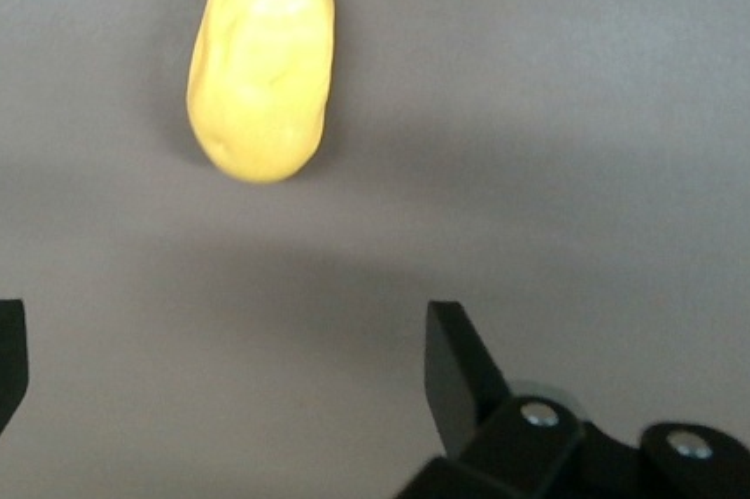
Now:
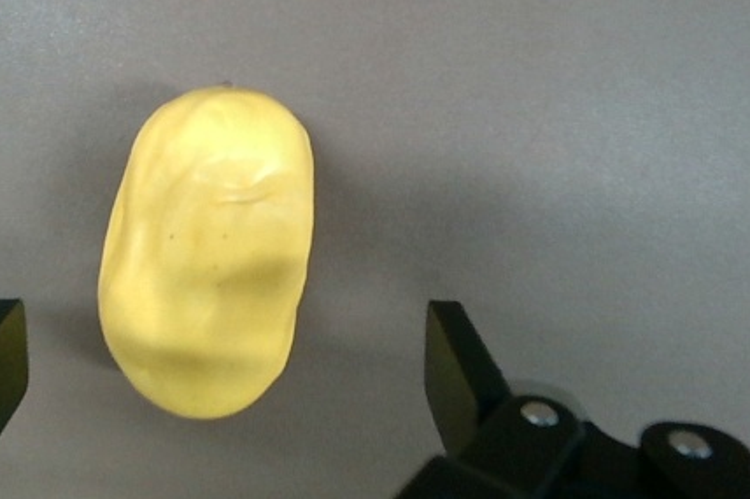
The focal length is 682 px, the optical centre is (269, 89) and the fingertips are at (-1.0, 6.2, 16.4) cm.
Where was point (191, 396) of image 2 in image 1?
[253, 161]
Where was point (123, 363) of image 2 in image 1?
[206, 142]
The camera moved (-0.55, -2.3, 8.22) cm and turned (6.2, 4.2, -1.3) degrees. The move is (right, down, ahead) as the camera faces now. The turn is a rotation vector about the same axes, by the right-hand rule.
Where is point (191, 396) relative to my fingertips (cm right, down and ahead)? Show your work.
Match in image 1: (253, 161)
Lens distortion: small
With the camera's turn undone = (253, 161) rotated by (-6.2, -4.2, 1.3) degrees = (200, 236)
Shift in y = 236 - 396 = -160 px
Pixels from centre = 236 - 89 = 147 px
Depth = (focal length · move down - pixels from centre · move ahead) / shift = (682 · (-2.3) - 147 · 8.22) / (-160) = (-1568.6 - 1208.34) / (-160) = -2776.94 / (-160) = 17.4 cm
Right of the camera = (x - centre x) · depth / focal length = (191 - 269) · 17.4 / 682 = -2.0 cm
Down from the camera = (y - centre y) · depth / focal length = (396 - 89) · 17.4 / 682 = 7.8 cm
Offset = (right, down, depth) - fingertips = (-2.0, 7.8, 17.4) - (-1.0, 6.2, 16.4) = (-1.0, 1.6, 1.0) cm
Between the fingers? maybe
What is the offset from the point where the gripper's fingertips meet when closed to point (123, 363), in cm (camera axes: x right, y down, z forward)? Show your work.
Match in image 1: (206, 142)
Lens distortion: small
With the camera's turn undone = (206, 142) rotated by (-6.2, -4.2, 1.3) degrees = (152, 216)
Shift in y = 216 - 363 = -147 px
Pixels from centre = 216 - 89 = 127 px
Depth = (focal length · move down - pixels from centre · move ahead) / shift = (682 · (-2.3) - 127 · 8.22) / (-147) = (-1568.6 - 1043.94) / (-147) = -2612.54 / (-147) = 17.8 cm
Right of the camera = (x - centre x) · depth / focal length = (123 - 269) · 17.8 / 682 = -3.8 cm
Down from the camera = (y - centre y) · depth / focal length = (363 - 89) · 17.8 / 682 = 7.2 cm
Offset = (right, down, depth) - fingertips = (-3.8, 7.2, 17.8) - (-1.0, 6.2, 16.4) = (-2.8, 1.0, 1.4) cm
Between the fingers? maybe
